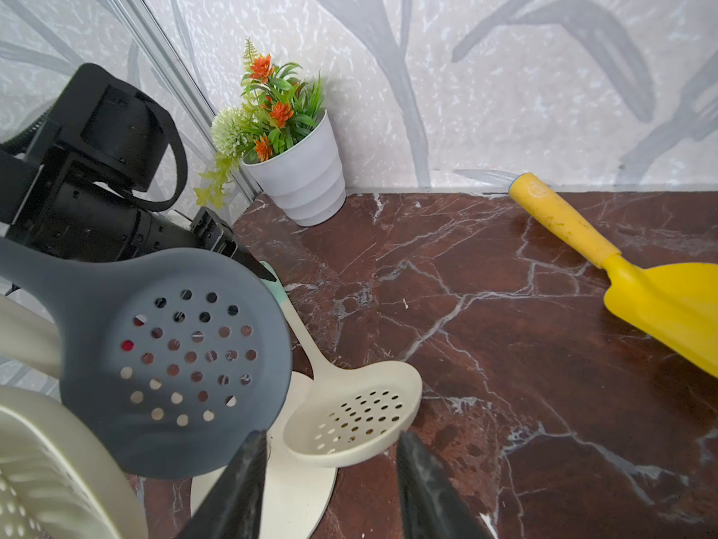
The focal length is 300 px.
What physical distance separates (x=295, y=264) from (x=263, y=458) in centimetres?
32.7

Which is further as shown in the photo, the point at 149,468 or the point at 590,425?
the point at 590,425

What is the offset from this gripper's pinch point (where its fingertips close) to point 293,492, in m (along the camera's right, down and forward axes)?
(-0.040, 0.102, 0.124)

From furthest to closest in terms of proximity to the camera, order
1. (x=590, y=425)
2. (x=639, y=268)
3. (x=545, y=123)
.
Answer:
1. (x=545, y=123)
2. (x=639, y=268)
3. (x=590, y=425)

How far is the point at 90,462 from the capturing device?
104 mm

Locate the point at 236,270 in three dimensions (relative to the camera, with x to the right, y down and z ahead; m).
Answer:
(-0.063, 0.001, 0.148)

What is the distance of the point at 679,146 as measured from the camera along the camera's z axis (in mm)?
286

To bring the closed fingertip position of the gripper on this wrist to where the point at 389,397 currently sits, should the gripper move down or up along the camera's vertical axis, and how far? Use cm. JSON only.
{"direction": "down", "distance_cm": 3.1}

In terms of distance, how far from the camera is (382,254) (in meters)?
0.355

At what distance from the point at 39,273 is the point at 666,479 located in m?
0.309

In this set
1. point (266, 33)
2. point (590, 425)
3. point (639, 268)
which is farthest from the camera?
point (266, 33)

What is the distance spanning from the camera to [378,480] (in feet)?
0.691

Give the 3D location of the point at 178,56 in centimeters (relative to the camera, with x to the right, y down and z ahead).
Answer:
(-30.5, -33.3, 48.1)

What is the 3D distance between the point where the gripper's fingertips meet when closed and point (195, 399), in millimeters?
93

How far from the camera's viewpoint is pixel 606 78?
27.7 cm

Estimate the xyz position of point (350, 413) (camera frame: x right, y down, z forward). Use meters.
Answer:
(-0.007, 0.094, 0.213)

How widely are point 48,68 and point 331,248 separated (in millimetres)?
463

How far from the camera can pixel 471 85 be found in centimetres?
32.5

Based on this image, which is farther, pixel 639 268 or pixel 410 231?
pixel 410 231

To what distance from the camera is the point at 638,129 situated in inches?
11.43

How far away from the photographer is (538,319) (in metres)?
0.247

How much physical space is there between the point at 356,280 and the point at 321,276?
0.052 meters

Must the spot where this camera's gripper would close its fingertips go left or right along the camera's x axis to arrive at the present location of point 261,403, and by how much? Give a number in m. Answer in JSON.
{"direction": "left", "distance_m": 0.042}

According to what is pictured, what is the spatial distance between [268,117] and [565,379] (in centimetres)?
36.3

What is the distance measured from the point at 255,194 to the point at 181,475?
0.584m

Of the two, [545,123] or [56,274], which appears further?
[545,123]

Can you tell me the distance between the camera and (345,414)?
21.4cm
